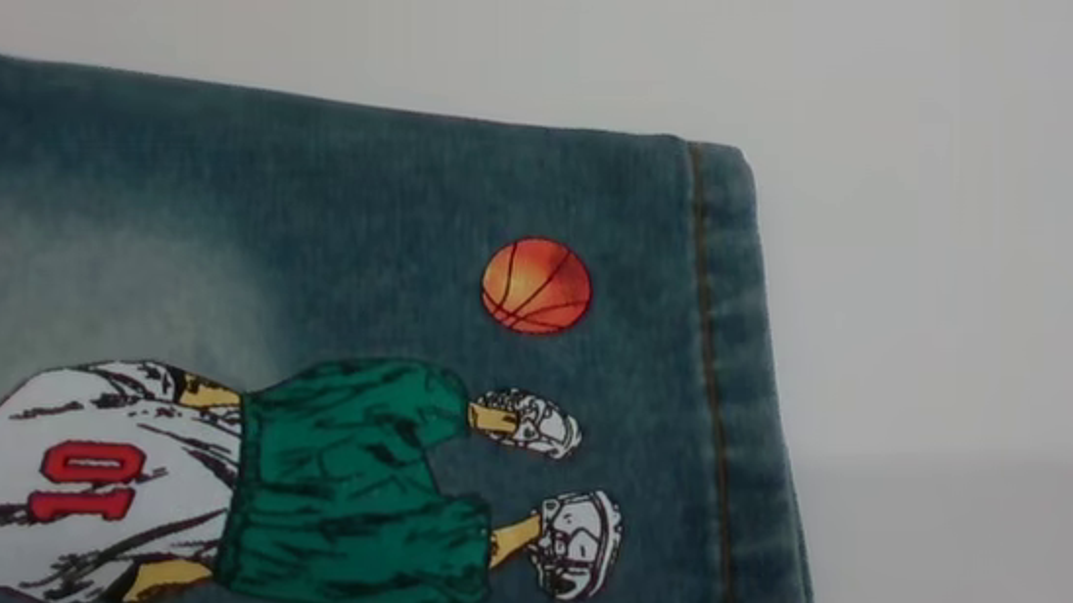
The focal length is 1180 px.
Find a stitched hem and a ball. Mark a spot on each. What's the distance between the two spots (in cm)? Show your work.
Stitched hem: at (729, 390), depth ≈ 27.6 cm
Ball: at (535, 286), depth ≈ 29.1 cm
Difference across the image ≈ 5.1 cm
Depth difference = 29.1 - 27.6 = 1.5 cm
Total distance = √(difference across the image² + depth difference²) = √(5.1² + 1.5²) = 5.3 cm
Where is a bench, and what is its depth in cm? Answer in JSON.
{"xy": [936, 40], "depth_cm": 35.7}
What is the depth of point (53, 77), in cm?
31.3
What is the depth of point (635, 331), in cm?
28.5
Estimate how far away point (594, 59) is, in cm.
34.5
